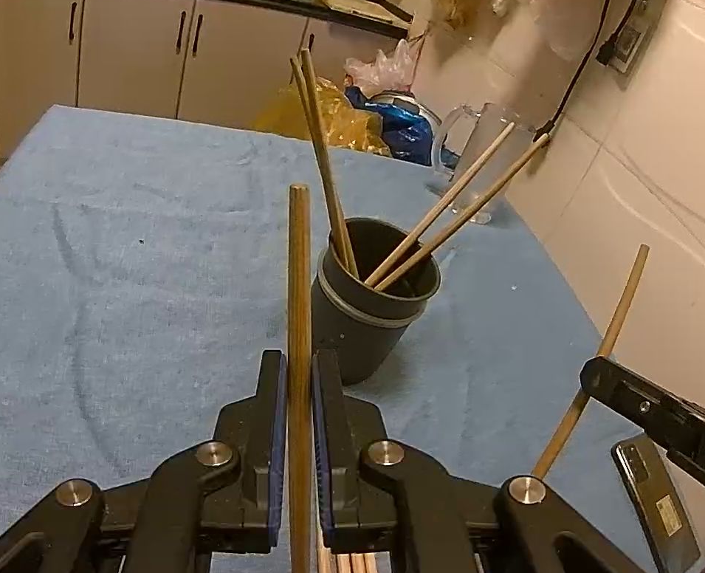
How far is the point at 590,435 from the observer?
1.247ft

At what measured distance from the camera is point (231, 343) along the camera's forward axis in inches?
12.90

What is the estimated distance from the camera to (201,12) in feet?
3.763

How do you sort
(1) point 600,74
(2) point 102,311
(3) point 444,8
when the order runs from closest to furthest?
1. (2) point 102,311
2. (1) point 600,74
3. (3) point 444,8

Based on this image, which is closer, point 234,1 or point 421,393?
point 421,393

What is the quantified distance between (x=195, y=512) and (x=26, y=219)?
0.387 meters

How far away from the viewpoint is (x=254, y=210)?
456 mm

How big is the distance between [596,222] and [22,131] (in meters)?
1.736

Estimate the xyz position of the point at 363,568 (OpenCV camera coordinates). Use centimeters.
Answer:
(1.1, 16.7, 23.2)

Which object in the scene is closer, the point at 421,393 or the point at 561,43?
the point at 421,393

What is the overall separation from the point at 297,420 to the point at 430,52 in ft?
4.357

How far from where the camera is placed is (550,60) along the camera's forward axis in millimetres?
753

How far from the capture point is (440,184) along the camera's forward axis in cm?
65.5

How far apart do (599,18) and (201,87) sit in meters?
1.200

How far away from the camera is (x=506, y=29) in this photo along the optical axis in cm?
87.4

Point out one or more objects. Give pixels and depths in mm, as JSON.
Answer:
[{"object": "dark utensil cup", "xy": [373, 305], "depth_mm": 279}, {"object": "blue-clothed table", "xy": [81, 272], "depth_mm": 317}]

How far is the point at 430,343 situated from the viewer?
0.401 meters

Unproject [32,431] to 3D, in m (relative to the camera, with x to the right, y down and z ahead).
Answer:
(-0.190, 0.094, 0.215)
